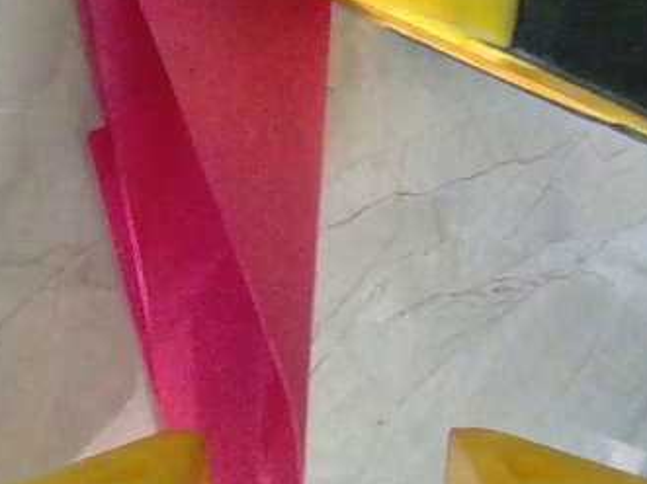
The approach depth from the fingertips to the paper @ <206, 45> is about 2.7 cm.
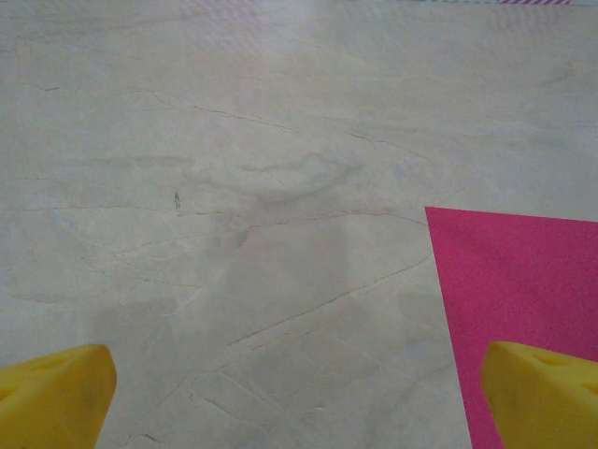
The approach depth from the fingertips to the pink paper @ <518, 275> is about 8.1 cm.
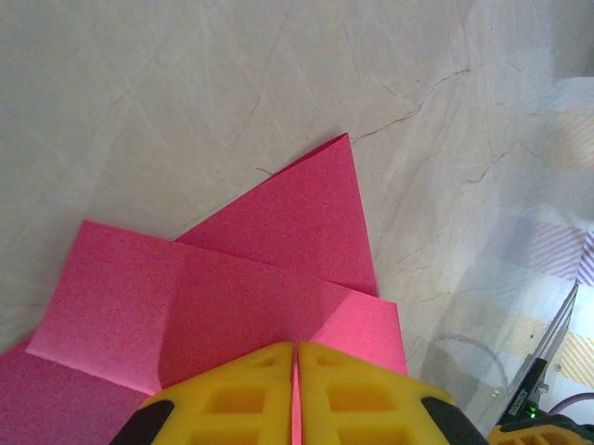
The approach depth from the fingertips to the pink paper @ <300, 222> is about 0.9 cm.
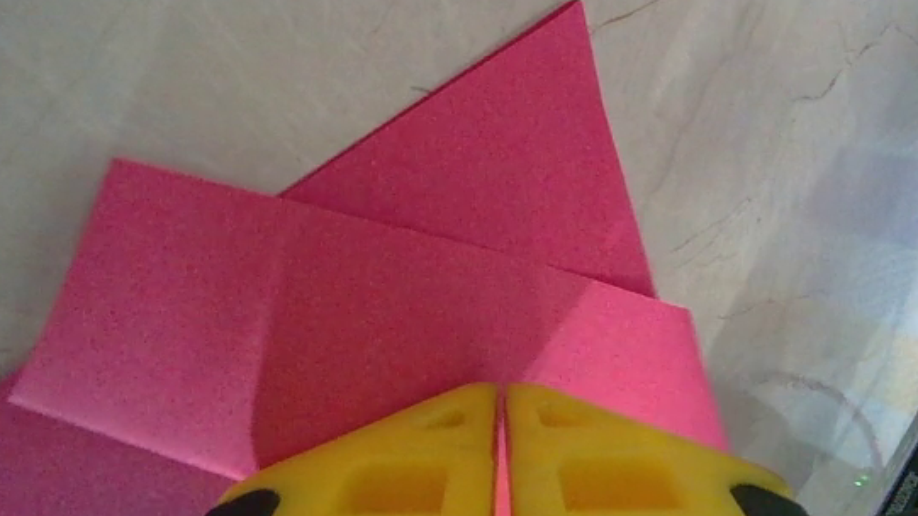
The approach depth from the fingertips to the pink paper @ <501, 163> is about 1.0 cm.
